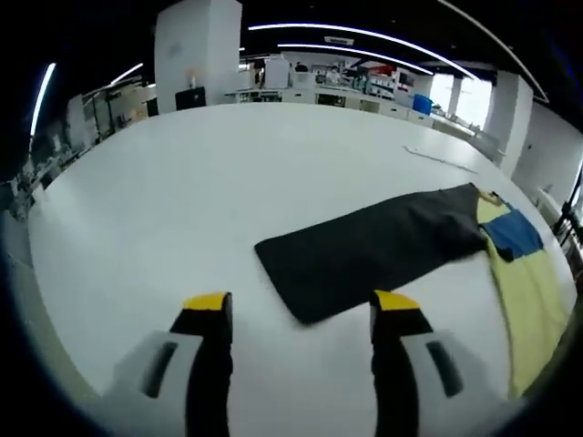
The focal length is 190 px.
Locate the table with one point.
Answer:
(182, 200)

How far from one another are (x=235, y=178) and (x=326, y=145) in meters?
0.222

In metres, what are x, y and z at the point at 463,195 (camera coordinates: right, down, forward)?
(0.327, -0.039, 0.279)

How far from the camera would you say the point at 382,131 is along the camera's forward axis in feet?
1.859

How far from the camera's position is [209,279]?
0.145 meters

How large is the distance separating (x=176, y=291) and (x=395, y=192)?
0.303m

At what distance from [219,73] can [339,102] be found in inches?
136.10

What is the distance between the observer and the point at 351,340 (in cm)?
11.3

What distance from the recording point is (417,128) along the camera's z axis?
74.9cm

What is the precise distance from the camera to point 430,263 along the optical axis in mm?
164

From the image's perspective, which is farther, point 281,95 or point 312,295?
point 281,95

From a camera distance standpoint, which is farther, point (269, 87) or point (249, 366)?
point (269, 87)

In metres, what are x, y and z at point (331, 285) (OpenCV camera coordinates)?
(0.026, 0.058, 0.150)

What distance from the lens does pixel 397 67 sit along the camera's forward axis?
4.434 metres

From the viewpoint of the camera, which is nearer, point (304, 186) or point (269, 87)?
point (304, 186)

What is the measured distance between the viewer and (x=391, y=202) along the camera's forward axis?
243 mm

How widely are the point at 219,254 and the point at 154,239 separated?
90 millimetres

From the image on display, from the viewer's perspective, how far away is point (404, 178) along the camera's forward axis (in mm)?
304
